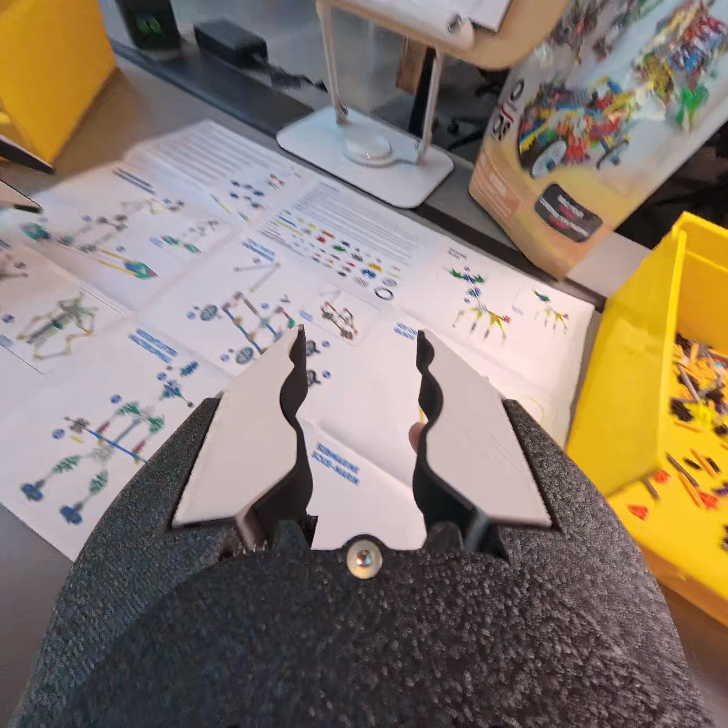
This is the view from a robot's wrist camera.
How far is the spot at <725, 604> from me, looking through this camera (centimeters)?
18.2

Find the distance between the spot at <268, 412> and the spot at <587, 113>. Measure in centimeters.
40.1

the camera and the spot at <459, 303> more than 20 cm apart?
yep

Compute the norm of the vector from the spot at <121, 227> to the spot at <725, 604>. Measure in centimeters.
56.1

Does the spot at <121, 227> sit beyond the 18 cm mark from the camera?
yep

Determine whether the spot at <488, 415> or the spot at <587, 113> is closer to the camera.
spot at <488, 415>

